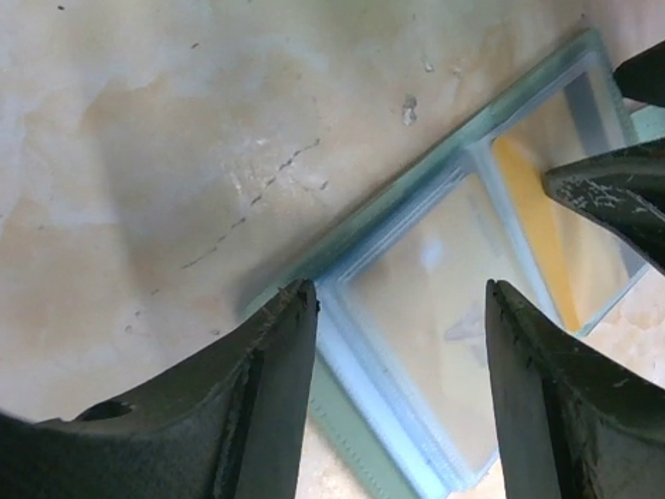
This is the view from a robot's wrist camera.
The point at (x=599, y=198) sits 7.2 in from the camera.
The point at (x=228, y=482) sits 3.0 in from the camera.
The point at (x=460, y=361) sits 8.0 in from the camera.
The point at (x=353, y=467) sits 7.6 in from the camera.
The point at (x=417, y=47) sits 6.9 in from the camera.
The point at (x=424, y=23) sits 6.9 in from the camera.
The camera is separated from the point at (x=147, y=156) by 5.8 in.
